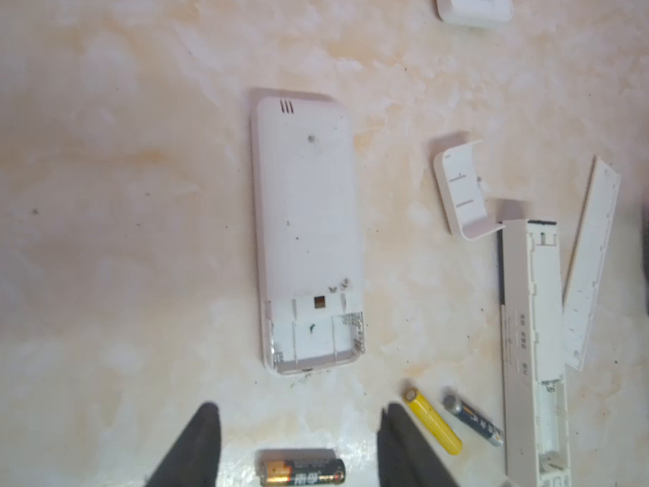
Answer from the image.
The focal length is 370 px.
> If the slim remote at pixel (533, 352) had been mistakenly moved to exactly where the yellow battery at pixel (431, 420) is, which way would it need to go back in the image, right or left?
Right
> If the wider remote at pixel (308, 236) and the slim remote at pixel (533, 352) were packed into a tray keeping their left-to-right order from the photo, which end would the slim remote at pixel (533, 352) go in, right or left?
Right
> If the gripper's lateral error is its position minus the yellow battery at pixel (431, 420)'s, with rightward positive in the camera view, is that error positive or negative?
Negative
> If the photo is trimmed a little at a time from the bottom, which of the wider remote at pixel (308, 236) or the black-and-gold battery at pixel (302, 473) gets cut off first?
The black-and-gold battery
